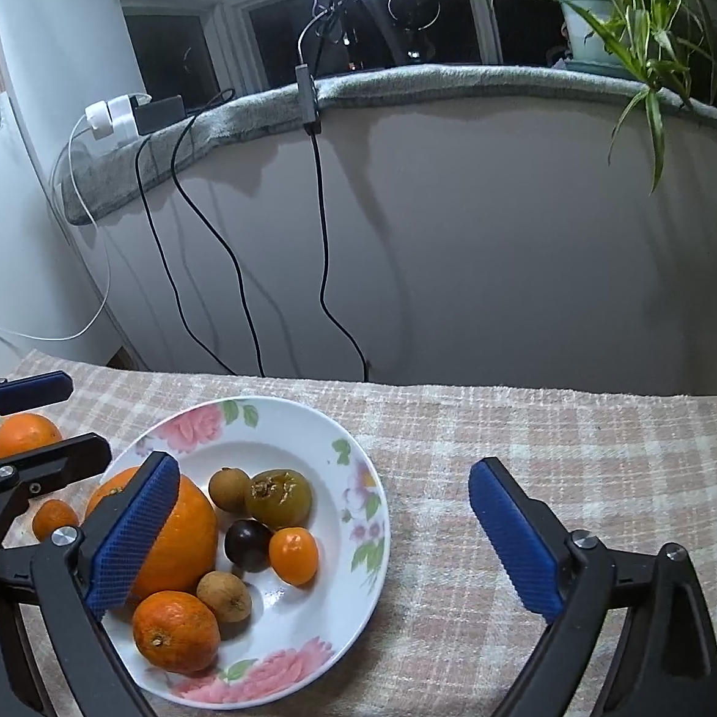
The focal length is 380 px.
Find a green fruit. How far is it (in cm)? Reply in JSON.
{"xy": [279, 499], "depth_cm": 17.4}
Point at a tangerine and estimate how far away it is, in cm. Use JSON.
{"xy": [173, 631], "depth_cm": 11.1}
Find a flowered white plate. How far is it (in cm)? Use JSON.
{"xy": [296, 631], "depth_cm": 13.3}
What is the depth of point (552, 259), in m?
0.32
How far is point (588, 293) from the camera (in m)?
0.33
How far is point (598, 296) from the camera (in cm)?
32.3
